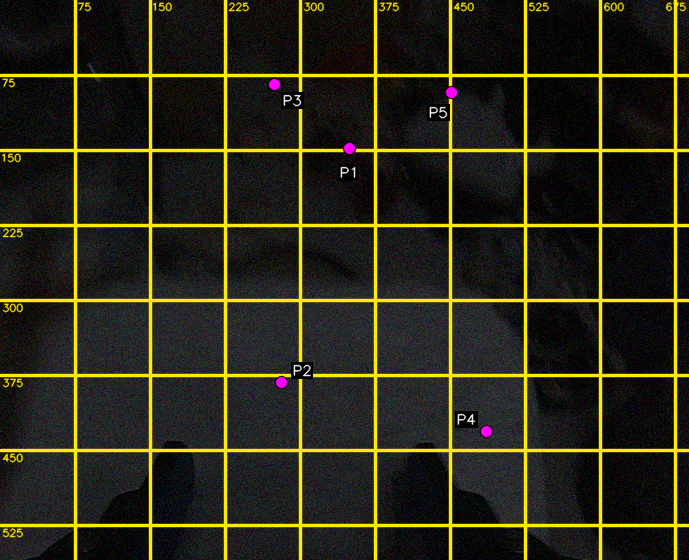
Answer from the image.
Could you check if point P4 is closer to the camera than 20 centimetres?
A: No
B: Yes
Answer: B
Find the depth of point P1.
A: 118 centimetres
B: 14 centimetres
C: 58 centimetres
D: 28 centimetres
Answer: A
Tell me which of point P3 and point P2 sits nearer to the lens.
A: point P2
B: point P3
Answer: A
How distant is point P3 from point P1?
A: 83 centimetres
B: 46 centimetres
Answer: B
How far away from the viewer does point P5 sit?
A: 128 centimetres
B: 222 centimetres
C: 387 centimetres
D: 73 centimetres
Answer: A
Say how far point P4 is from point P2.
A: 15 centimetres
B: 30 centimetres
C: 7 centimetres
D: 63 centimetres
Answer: C
